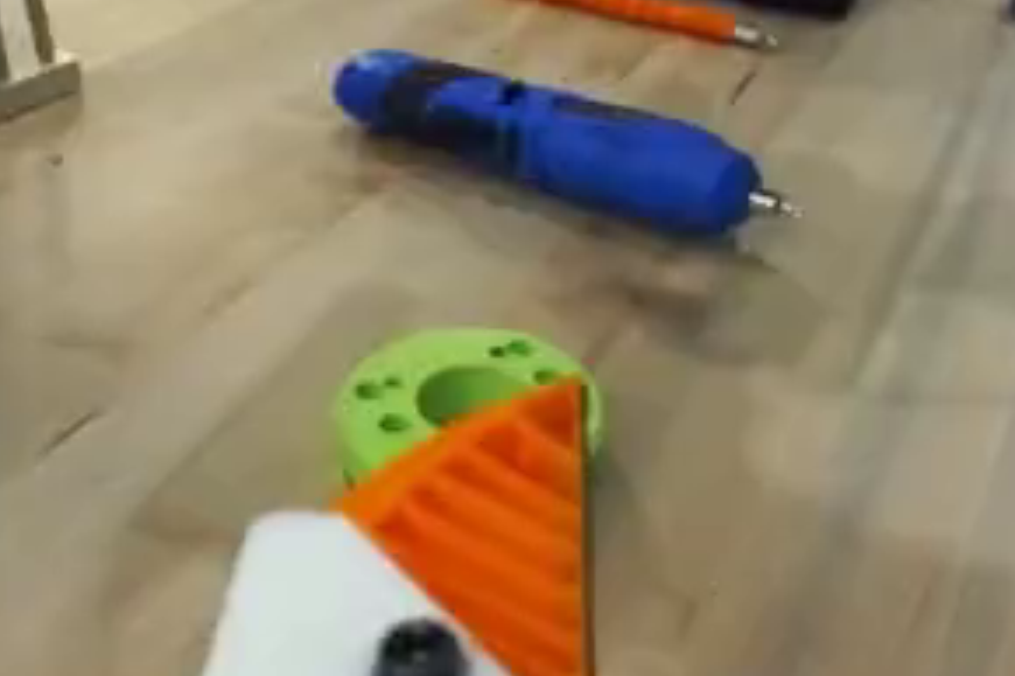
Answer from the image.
Pick the farther one: the dark screw at 421,674 or the lime-green disc.
=> the lime-green disc
Please work out how wide the blue screwdriver is.
=> about 4.4 cm
The blue screwdriver, length end to end?
=> about 22.3 cm
How far back from the lens is the blue screwdriver?
=> about 53.4 cm
